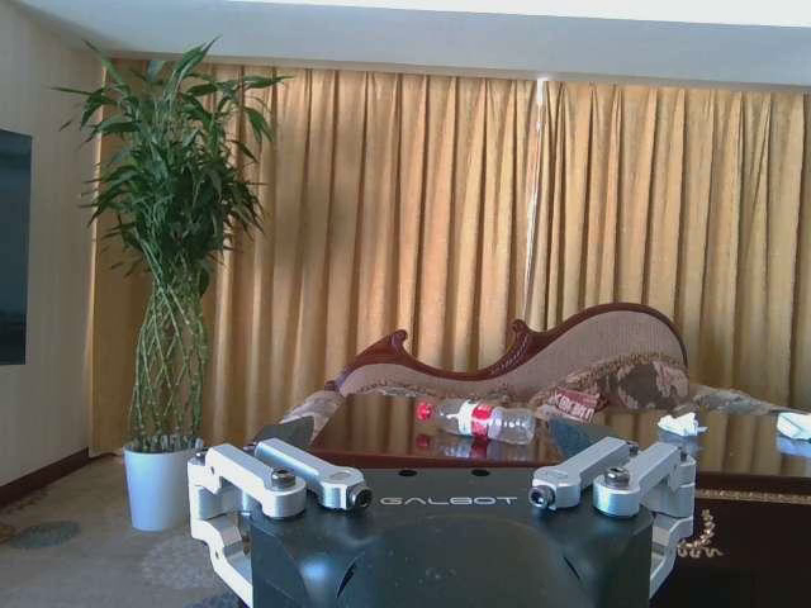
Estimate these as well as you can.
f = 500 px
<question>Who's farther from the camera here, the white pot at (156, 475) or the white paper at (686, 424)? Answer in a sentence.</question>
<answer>Of the white pot at (156, 475) and the white paper at (686, 424), the one farther from the camera is the white pot.</answer>
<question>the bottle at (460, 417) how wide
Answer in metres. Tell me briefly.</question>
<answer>Measured across, the bottle at (460, 417) comes to 0.060 m.</answer>
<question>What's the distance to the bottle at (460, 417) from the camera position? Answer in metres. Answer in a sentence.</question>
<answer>In camera coordinates, the bottle at (460, 417) has a depth of 0.860 m.</answer>
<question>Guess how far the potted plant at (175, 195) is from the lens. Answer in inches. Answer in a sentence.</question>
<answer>Relative to the camera, the potted plant at (175, 195) sits at a depth of 82.4 in.</answer>
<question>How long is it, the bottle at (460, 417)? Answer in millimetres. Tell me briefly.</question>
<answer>Lengthwise, the bottle at (460, 417) comes in at around 216 mm.</answer>
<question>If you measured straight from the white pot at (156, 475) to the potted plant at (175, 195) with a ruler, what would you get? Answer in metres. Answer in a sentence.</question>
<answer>A straight line from the white pot at (156, 475) to the potted plant at (175, 195) would be 1.194 m long.</answer>
